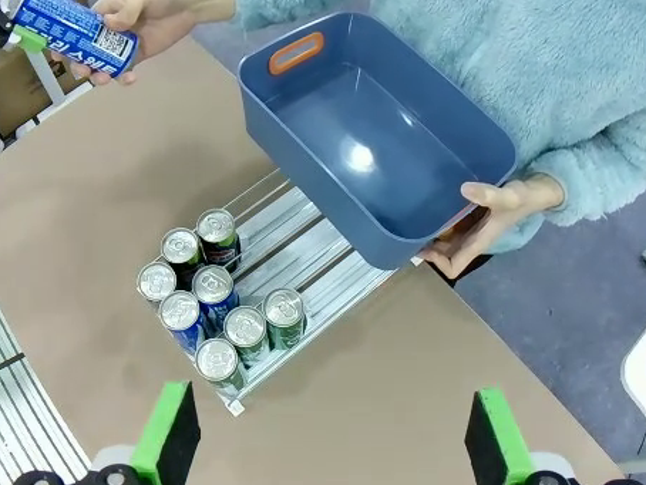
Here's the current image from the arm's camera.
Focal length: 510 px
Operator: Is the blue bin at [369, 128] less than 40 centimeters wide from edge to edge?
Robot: Yep
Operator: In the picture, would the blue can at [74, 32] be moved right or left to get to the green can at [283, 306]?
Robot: right
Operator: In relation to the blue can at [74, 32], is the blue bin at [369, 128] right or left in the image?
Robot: right
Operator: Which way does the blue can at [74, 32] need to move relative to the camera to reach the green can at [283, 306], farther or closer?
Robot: farther
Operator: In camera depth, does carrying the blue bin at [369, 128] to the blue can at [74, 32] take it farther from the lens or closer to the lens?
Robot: closer
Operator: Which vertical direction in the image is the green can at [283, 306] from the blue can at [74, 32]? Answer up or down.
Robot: down
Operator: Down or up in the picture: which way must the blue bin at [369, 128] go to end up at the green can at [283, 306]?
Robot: down
